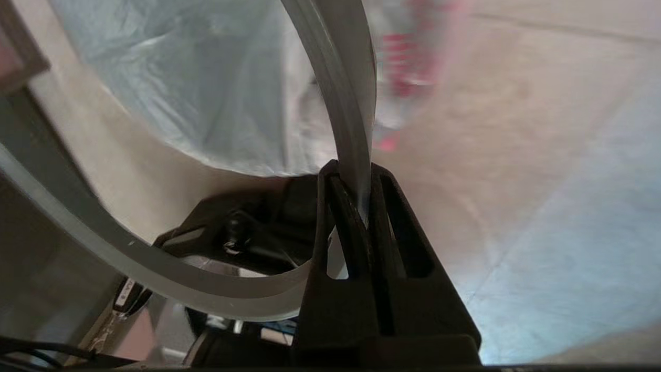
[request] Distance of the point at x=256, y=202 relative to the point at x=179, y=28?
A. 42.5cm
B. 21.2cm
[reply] A. 42.5cm
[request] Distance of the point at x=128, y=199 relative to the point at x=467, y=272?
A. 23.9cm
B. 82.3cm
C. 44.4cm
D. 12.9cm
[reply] B. 82.3cm
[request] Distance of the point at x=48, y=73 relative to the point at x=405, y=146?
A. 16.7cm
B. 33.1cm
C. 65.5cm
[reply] C. 65.5cm
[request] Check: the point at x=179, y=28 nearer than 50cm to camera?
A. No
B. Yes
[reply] B. Yes
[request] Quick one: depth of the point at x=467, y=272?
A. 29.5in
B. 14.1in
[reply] A. 29.5in
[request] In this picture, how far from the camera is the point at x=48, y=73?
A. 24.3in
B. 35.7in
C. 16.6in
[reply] A. 24.3in
